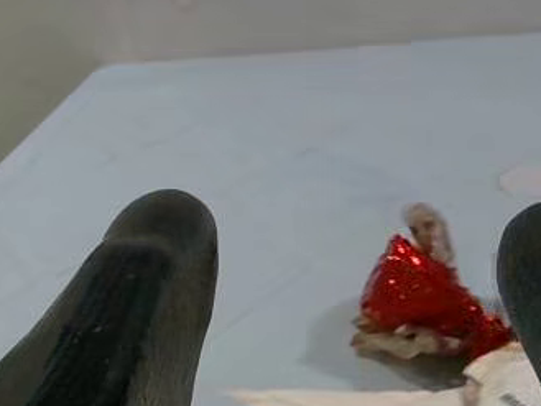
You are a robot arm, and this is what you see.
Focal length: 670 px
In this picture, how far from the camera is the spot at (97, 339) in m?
0.066 metres
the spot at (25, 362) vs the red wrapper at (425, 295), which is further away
the red wrapper at (425, 295)
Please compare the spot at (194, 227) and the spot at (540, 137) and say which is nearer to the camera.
the spot at (194, 227)
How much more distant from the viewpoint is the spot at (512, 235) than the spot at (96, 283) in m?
0.028 metres
